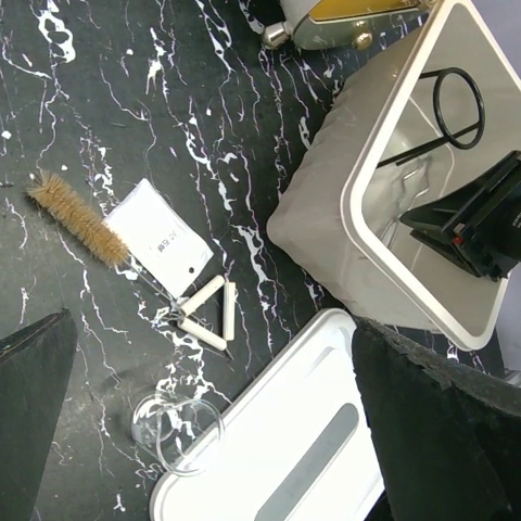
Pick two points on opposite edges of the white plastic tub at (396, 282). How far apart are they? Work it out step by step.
Physical size ≈ 30.0 cm
Edges: (359, 314), (503, 55)
Size in the image = sqrt((503 - 359)^2 + (314 - 55)^2) = 296 px
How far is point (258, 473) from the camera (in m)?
0.45
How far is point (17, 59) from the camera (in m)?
0.37
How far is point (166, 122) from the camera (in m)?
0.43
